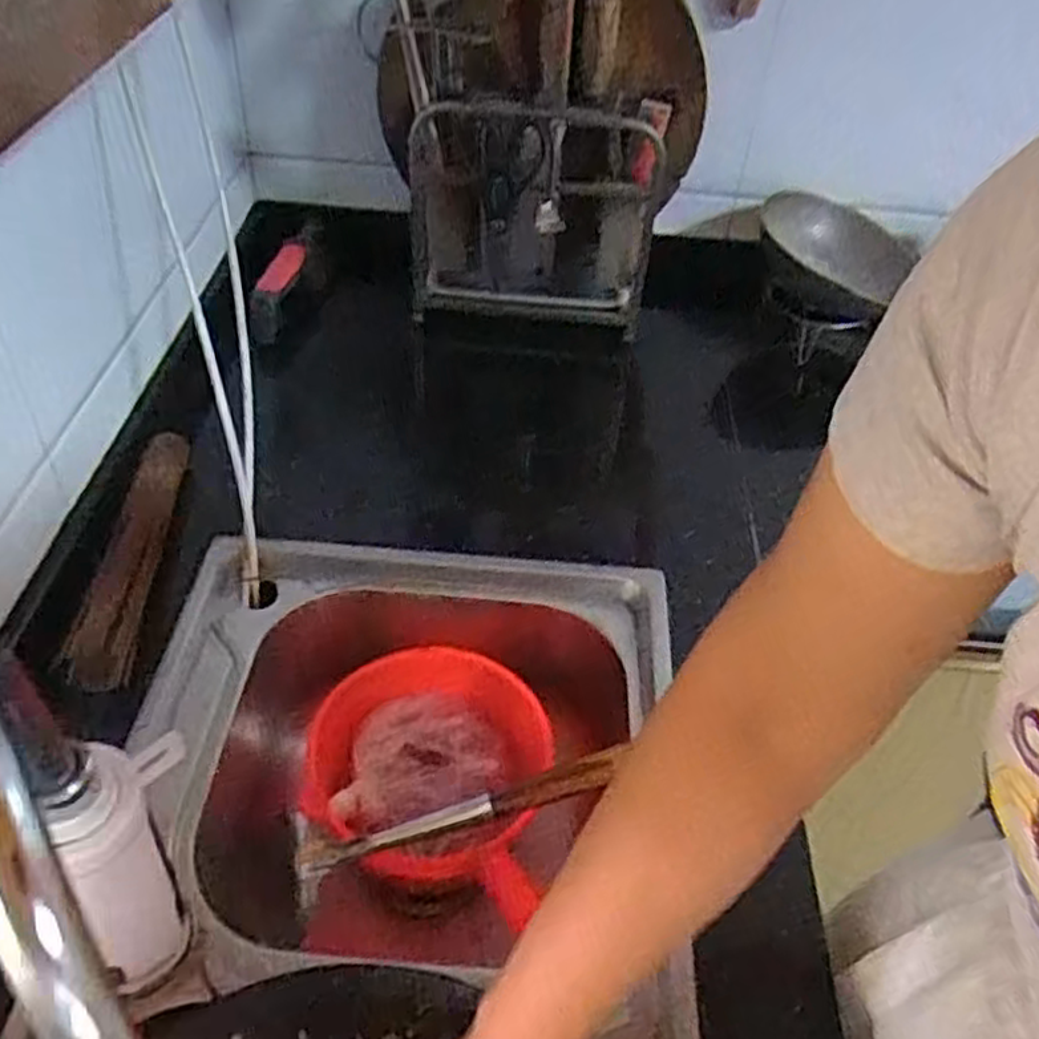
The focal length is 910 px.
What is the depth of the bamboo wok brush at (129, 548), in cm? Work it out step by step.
Opposite edges: (164, 431), (88, 693)
Actual span parallel to the image plane ≈ 22.9 cm
Apparent span = √((164 − 88)² + (693 − 431)²) = 273 px
Depth = focal length × actual span / apparent span = 910 × 22.9 / 273 = 76.3 cm
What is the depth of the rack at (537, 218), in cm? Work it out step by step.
Opposite edges: (410, 215), (657, 215)
Actual span parallel to the image plane ≈ 27.3 cm
Apparent span = 657 − 410 = 247 px
Depth = focal length × actual span / apparent span = 910 × 27.3 / 247 = 100.6 cm
